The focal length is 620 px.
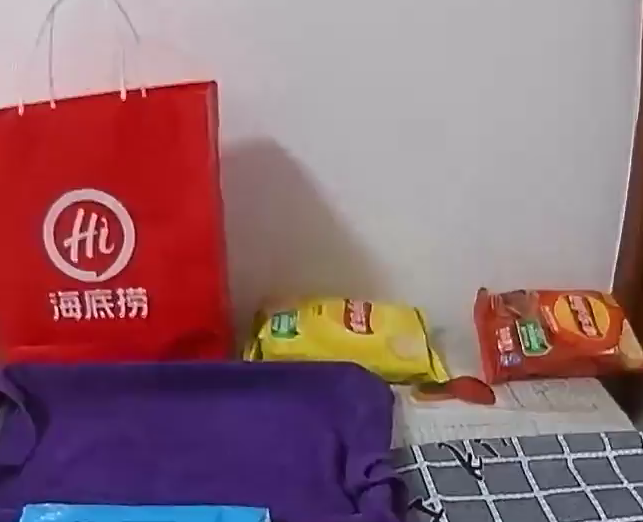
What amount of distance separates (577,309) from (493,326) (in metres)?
0.103

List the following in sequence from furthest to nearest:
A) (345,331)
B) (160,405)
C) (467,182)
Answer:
(467,182) → (345,331) → (160,405)

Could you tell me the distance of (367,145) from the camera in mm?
646

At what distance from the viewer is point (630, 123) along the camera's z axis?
2.152 feet

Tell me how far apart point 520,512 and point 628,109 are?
0.495 m

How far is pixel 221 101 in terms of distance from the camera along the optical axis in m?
0.619

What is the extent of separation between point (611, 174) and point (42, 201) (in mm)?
607

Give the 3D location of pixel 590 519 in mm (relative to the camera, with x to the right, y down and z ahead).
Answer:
(201, 180, 392)

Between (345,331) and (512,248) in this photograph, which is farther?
(512,248)

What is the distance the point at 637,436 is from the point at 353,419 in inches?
10.28

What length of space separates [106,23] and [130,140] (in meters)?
0.189

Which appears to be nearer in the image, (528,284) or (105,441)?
(105,441)

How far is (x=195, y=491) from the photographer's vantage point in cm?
41.6

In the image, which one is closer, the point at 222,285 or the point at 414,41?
the point at 222,285

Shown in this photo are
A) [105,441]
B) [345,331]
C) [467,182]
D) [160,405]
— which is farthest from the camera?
[467,182]

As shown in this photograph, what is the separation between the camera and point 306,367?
0.536 meters

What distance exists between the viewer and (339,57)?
2.016 feet

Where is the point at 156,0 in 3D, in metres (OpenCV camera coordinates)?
(-0.162, -0.275, 0.577)

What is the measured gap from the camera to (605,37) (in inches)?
24.53

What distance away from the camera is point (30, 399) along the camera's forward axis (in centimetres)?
51.0

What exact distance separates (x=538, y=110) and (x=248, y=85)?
1.020 feet

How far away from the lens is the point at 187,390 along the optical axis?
53.1 centimetres

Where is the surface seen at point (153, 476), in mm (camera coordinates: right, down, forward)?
(-129, 159, 433)
